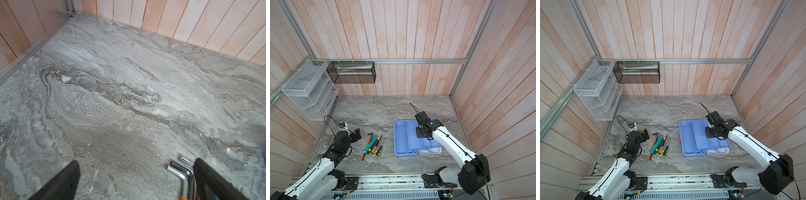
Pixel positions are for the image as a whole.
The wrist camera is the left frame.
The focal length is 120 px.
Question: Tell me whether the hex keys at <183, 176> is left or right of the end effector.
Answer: right

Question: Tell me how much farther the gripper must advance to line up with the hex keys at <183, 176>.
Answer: 6.2 centimetres

